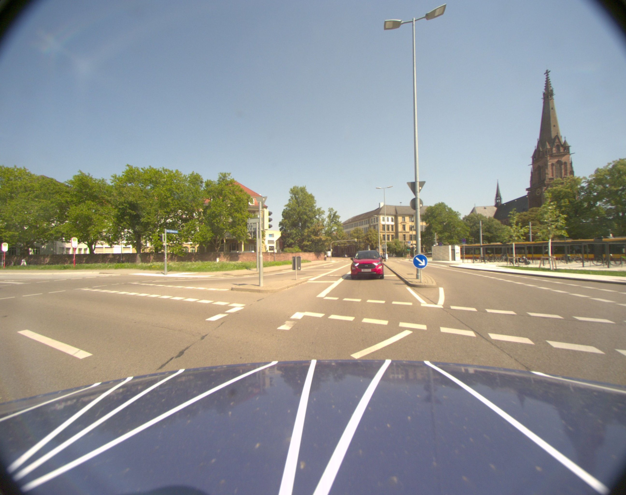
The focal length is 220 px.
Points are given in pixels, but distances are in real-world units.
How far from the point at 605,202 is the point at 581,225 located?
945cm

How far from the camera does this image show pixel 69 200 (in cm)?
3765

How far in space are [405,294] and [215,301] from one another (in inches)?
261

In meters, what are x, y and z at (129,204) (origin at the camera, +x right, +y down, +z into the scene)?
(-20.79, -5.12, 24.76)

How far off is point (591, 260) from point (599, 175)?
3470cm

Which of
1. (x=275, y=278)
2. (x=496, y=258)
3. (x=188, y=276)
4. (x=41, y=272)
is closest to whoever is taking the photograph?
(x=275, y=278)

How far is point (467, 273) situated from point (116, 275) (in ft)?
83.6

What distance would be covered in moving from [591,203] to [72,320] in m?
88.9

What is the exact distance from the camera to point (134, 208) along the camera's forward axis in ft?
83.5

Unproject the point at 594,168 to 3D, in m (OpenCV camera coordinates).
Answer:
(60.74, -17.55, 47.54)

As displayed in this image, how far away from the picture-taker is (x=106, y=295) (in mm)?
9113

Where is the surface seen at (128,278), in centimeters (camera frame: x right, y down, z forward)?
(-1297, 197, 1536)

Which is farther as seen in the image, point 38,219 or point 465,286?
point 38,219

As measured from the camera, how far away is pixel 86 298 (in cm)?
853

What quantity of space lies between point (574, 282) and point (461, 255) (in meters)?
43.8

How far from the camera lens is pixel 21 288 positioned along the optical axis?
1141 centimetres

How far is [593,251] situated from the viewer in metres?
31.0

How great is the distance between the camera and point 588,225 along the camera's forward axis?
48.1 metres

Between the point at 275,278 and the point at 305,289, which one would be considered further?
the point at 275,278

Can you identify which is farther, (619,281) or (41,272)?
(41,272)

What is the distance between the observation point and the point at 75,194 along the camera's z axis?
39141 millimetres

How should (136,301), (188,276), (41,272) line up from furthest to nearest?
(41,272), (188,276), (136,301)

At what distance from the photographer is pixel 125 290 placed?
10254 mm
